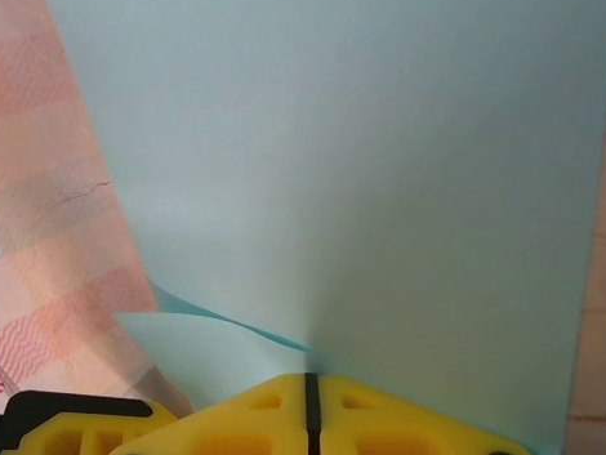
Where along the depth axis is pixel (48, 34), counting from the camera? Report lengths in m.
Pixel (48, 34) sits about 0.113 meters away.
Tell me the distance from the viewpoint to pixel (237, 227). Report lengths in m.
0.090 meters.
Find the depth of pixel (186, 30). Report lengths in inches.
It's roughly 3.0 inches from the lens.
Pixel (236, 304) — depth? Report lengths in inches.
About 4.1 inches from the camera.
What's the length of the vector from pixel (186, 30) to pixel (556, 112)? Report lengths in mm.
Somewhere around 55 millimeters.
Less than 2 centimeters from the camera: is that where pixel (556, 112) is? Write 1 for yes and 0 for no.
0
